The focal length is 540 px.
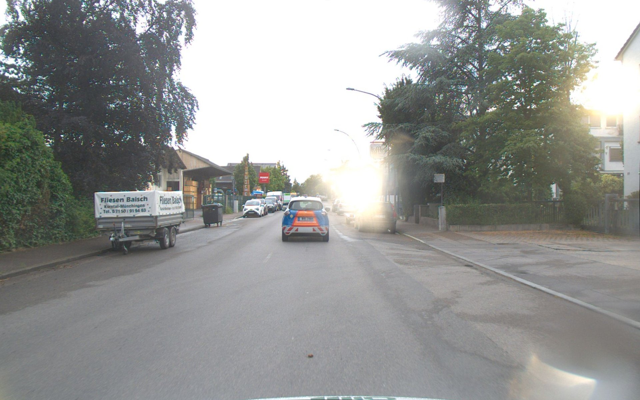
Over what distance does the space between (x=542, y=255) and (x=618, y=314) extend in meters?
7.65

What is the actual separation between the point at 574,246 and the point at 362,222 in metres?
10.3

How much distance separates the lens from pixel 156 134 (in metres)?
22.4

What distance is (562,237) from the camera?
822 inches

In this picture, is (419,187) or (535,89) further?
(419,187)

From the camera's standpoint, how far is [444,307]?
7.68 m

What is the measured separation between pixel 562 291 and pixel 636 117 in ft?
85.5

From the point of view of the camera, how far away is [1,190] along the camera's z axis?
568 inches

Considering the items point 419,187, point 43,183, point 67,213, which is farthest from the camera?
point 419,187

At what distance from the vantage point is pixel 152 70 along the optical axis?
22388mm

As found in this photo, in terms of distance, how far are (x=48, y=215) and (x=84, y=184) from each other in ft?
14.1

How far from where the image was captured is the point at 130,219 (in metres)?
16.1

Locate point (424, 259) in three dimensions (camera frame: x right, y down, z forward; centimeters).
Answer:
(270, 162, 1456)

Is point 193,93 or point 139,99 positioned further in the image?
point 193,93

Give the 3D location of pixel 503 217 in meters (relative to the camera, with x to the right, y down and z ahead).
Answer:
(8.09, 0.88, 24.37)

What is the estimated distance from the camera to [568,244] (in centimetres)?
1787

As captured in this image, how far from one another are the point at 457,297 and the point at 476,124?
18300 mm

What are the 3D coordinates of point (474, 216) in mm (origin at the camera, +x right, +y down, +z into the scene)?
(6732, 858, 24351)

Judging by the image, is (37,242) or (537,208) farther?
(537,208)

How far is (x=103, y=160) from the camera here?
905 inches

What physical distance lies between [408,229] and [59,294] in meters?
20.4

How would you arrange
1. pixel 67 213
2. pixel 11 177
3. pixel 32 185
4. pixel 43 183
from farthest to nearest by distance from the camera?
pixel 67 213 → pixel 43 183 → pixel 32 185 → pixel 11 177

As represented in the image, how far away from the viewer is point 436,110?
3206 cm
